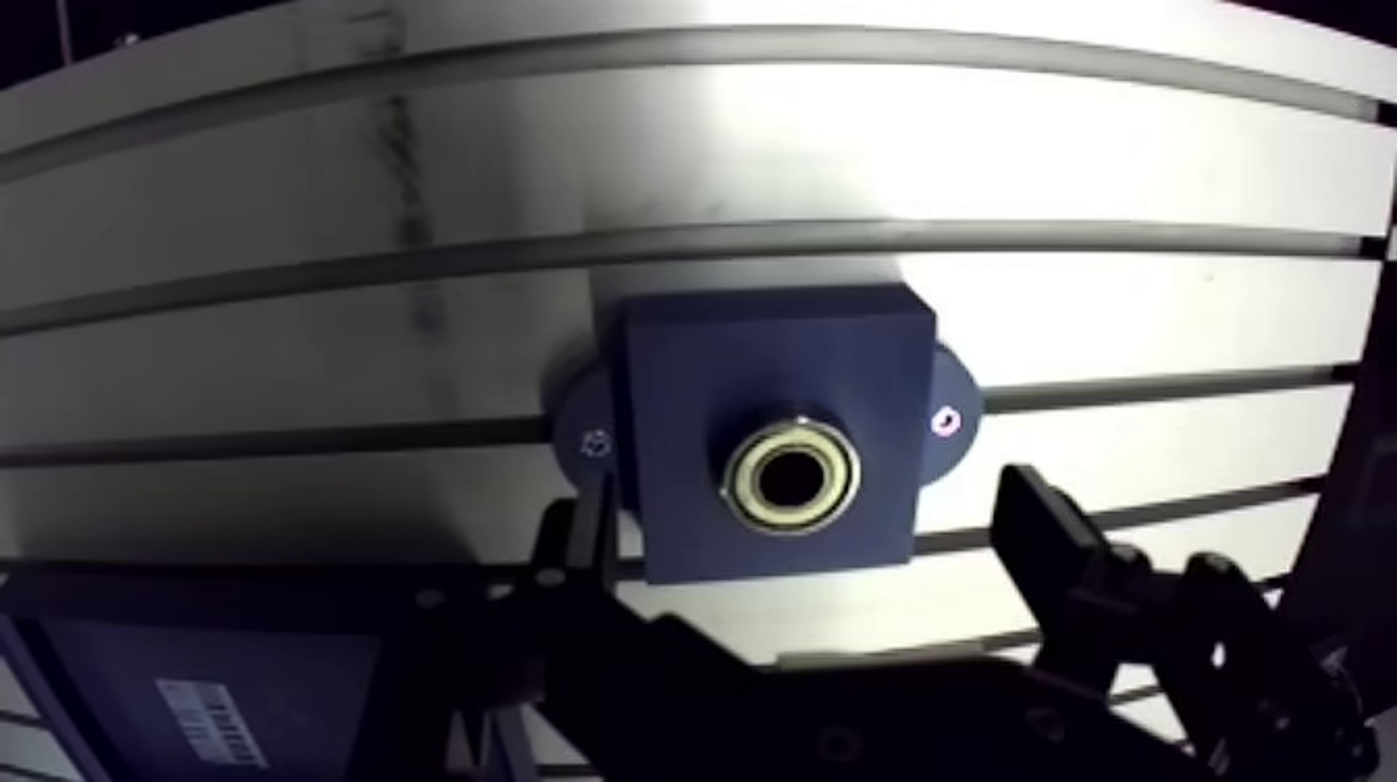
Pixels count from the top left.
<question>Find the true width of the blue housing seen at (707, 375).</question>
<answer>0.076m.</answer>
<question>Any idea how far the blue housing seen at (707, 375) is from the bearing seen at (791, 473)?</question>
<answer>0.033m.</answer>
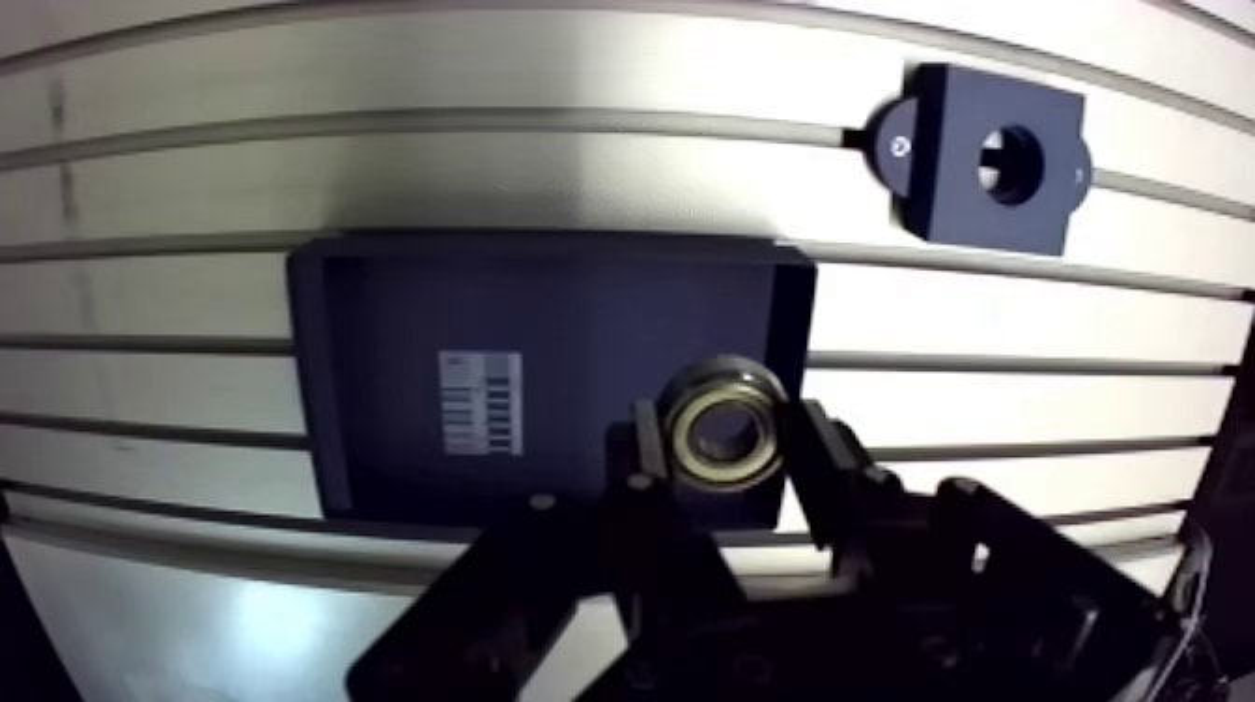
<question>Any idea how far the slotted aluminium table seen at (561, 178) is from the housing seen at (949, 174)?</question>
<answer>0.159m.</answer>
